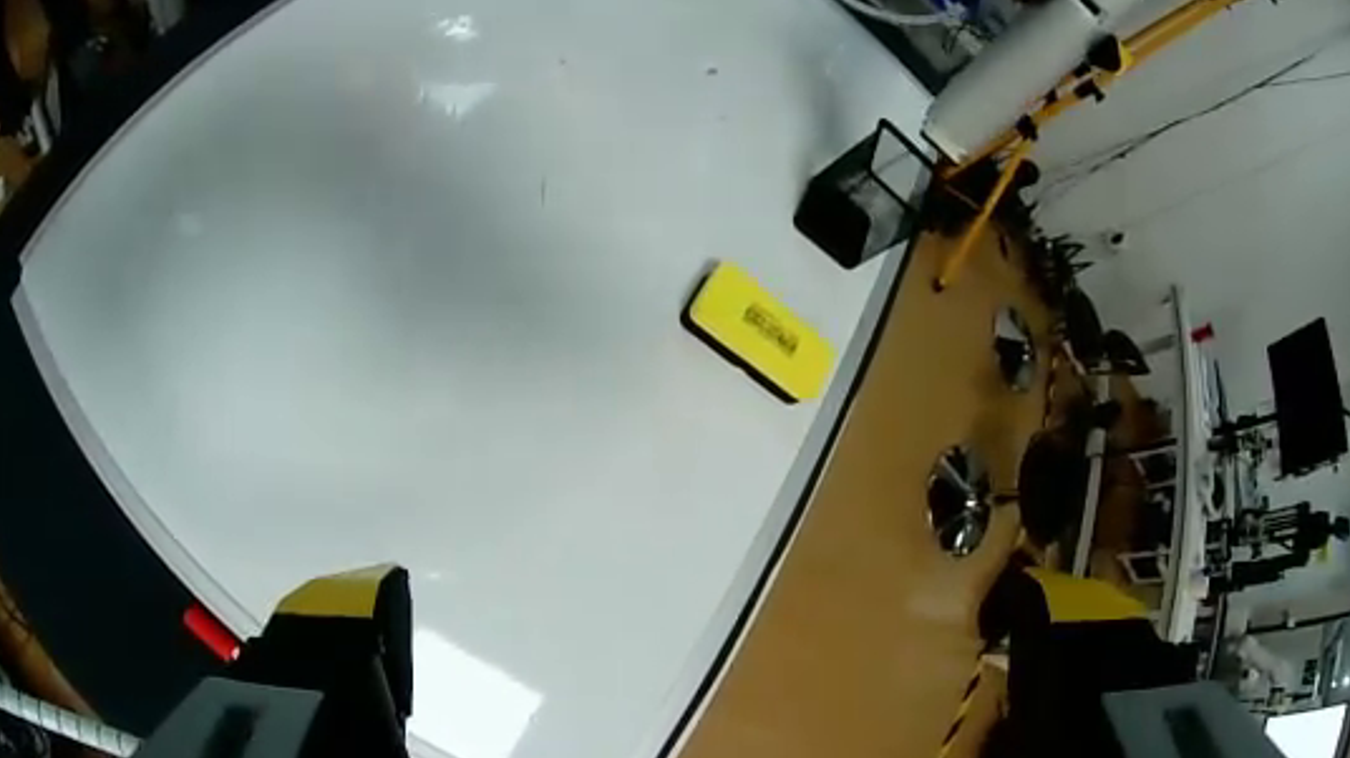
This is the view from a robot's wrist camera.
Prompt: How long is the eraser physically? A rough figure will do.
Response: 11 cm

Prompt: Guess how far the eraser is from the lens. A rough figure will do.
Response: 36 cm

